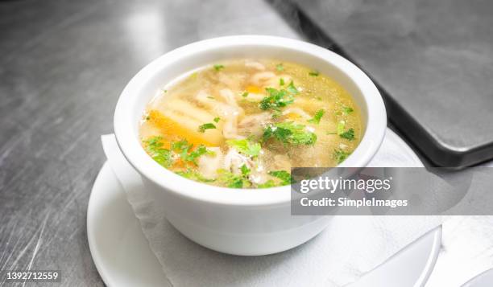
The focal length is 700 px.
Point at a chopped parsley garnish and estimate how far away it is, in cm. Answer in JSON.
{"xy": [289, 133], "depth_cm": 36.3}
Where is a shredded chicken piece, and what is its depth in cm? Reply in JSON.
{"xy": [224, 110], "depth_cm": 38.6}
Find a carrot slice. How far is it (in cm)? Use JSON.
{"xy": [176, 130], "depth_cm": 37.3}
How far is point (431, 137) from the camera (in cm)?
44.4
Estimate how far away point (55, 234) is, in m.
0.405
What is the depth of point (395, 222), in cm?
36.8
